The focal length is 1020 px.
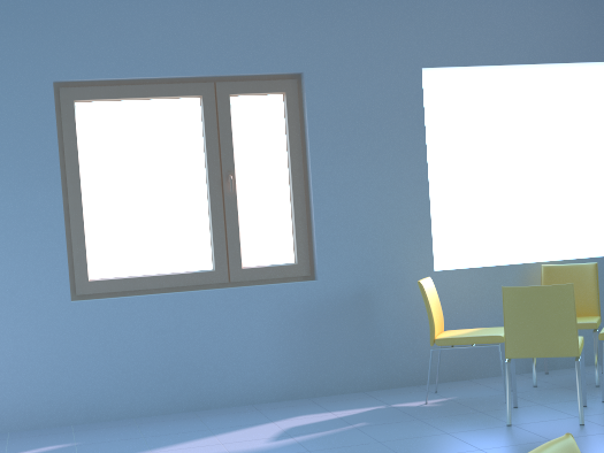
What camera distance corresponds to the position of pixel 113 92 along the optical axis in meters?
5.96

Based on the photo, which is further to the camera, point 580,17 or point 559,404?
point 580,17

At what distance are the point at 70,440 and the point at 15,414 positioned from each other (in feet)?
1.74

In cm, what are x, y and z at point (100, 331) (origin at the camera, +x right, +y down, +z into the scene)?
(-117, 61, 588)

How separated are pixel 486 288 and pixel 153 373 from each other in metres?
2.16

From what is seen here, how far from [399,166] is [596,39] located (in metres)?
1.59

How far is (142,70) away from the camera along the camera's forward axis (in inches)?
234

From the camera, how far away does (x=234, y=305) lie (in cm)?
608

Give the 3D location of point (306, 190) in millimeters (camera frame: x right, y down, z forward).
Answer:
(28, -220, 6273)

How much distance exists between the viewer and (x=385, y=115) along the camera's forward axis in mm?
6325

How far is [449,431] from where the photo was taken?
16.4 ft

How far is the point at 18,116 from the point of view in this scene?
5779mm

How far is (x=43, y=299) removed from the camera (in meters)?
5.80

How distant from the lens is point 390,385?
20.7 ft

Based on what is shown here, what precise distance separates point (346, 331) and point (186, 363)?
1.00 meters

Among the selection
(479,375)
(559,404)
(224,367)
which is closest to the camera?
(559,404)

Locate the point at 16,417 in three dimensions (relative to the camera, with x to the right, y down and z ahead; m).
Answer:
(-1.62, 1.09, 5.76)

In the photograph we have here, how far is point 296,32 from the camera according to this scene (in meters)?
6.19

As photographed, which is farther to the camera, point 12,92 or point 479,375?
point 479,375

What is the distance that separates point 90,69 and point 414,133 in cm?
200

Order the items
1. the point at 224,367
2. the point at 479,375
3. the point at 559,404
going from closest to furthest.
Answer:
the point at 559,404 < the point at 224,367 < the point at 479,375

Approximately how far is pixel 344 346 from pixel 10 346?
1976mm

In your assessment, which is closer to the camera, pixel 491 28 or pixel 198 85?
pixel 198 85
